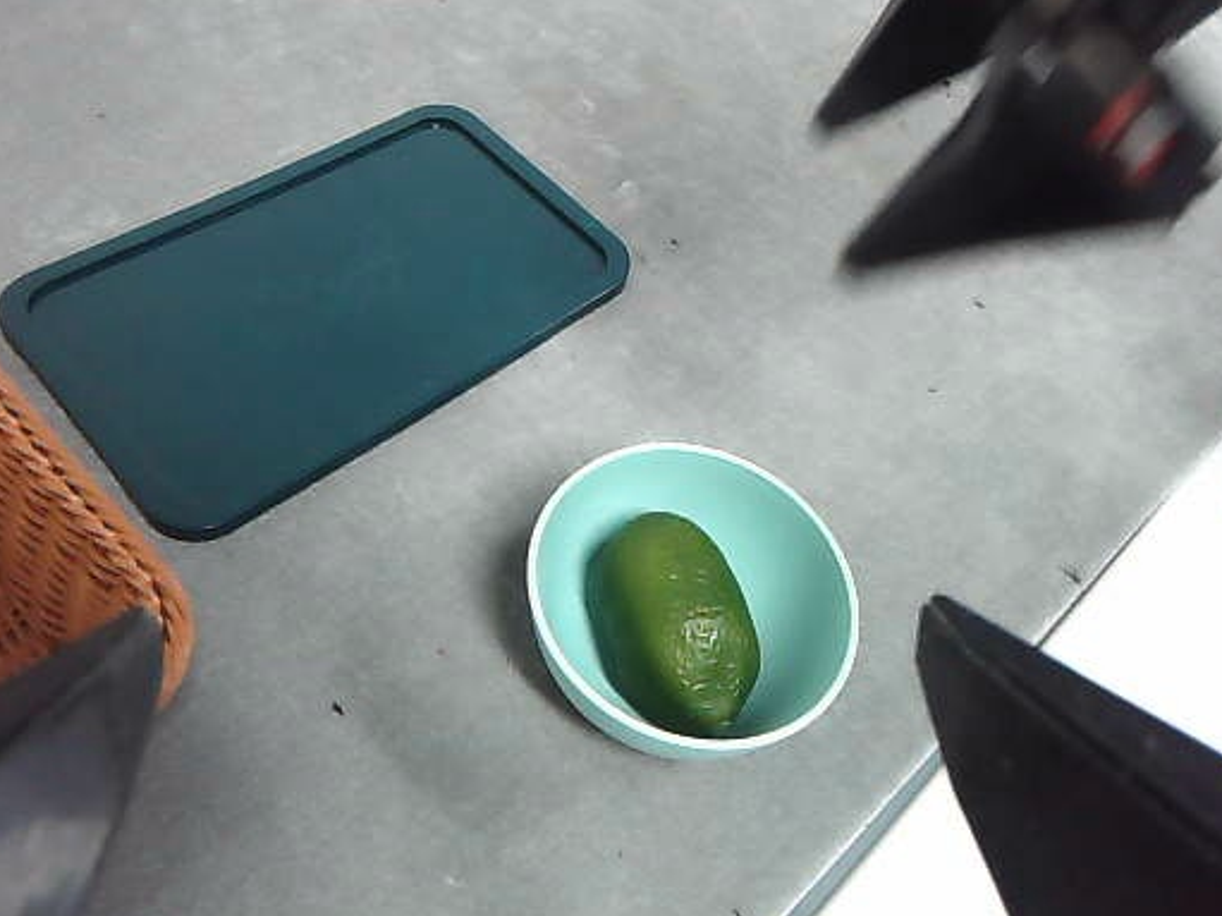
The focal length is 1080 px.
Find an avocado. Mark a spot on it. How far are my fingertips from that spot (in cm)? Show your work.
Where the fingertips would meet: pixel (552, 633), depth ≈ 12.3 cm
Avocado: pixel (670, 623), depth ≈ 38.8 cm
Forward = object depth - fingertip depth = 38.8 - 12.3 = 26.5 cm
Right of the fingertips ≈ 4.4 cm
Down from the fingertips ≈ 6.0 cm
Distance = √(forward² + right² + down²) = √(26.5² + 4.4² + 6.0²) = 27.5 cm
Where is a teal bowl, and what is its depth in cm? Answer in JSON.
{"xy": [807, 558], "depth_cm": 41.6}
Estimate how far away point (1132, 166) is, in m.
0.258
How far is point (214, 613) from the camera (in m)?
0.413
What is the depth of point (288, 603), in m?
0.419
